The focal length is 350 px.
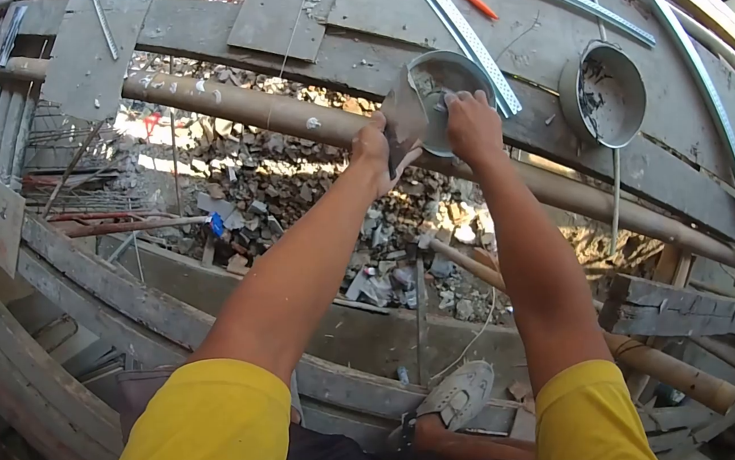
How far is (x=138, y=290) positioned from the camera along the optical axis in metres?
0.596

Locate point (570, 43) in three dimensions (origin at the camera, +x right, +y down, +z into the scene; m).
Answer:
(0.407, -0.355, 0.535)

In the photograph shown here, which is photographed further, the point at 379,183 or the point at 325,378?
the point at 325,378

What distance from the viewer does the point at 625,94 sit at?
1.786 ft

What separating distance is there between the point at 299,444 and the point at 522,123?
610 mm

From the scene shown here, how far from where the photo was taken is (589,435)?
7.29 inches

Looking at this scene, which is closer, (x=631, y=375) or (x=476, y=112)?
(x=476, y=112)

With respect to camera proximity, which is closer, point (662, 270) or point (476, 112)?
point (476, 112)

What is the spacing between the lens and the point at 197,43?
542mm

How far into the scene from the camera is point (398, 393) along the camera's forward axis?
62.6 cm

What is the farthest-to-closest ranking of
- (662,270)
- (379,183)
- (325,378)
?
1. (662,270)
2. (325,378)
3. (379,183)

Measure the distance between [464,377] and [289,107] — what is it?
60.5 centimetres

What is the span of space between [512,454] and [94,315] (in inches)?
31.64

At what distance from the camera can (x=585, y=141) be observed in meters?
0.571

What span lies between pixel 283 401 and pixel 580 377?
222 millimetres

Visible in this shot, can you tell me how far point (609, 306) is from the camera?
596 millimetres

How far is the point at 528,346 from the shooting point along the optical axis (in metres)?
0.292

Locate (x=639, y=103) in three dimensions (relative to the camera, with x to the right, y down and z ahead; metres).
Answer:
(0.582, -0.247, 0.541)

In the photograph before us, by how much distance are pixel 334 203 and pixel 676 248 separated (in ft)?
2.919

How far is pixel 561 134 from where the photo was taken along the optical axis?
22.52 inches

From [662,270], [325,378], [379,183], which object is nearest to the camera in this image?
[379,183]

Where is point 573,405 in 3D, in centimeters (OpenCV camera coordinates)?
(15.4, 13.7, 20.8)

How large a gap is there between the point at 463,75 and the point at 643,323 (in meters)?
0.666
